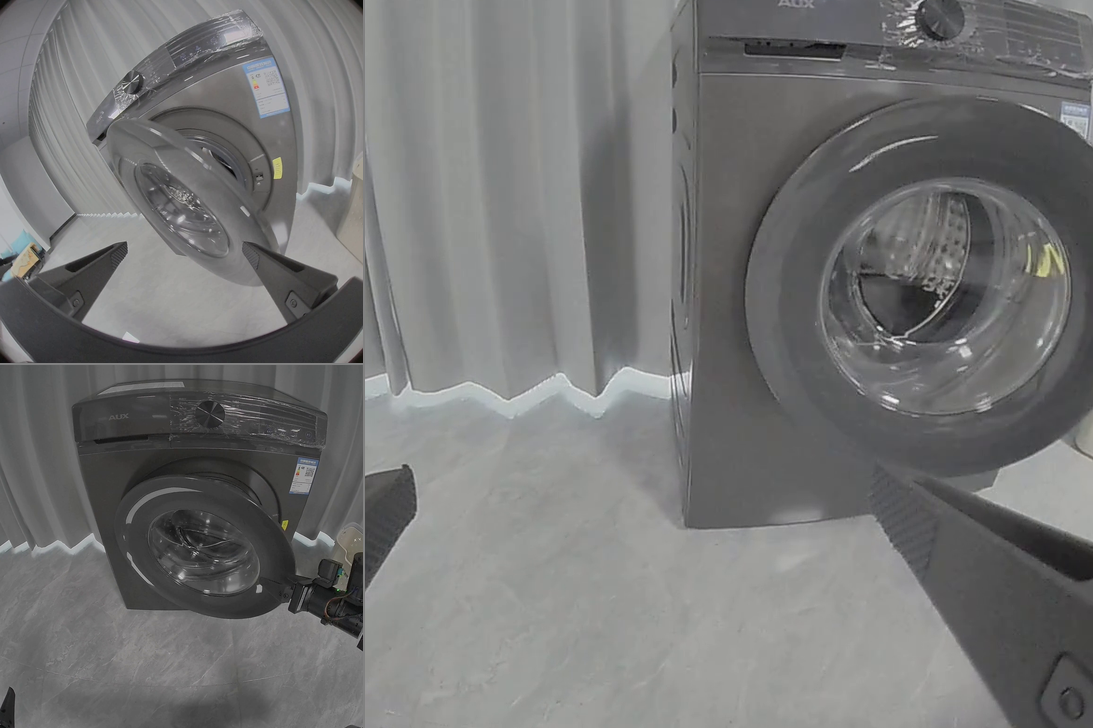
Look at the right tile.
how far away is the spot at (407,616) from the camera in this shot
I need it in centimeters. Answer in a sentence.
The camera sees the spot at (407,616) at a depth of 61.2 cm.
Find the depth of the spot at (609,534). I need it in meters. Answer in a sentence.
Measured from the camera, the spot at (609,534) is 0.824 m away.
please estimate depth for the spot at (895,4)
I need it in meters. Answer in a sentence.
The estimated depth of the spot at (895,4) from the camera is 0.459 m.
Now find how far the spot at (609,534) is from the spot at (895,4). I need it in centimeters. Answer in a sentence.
The spot at (895,4) and the spot at (609,534) are 88.8 cm apart.
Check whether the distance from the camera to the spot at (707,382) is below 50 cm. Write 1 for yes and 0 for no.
0
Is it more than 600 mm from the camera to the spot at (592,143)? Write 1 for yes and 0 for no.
1
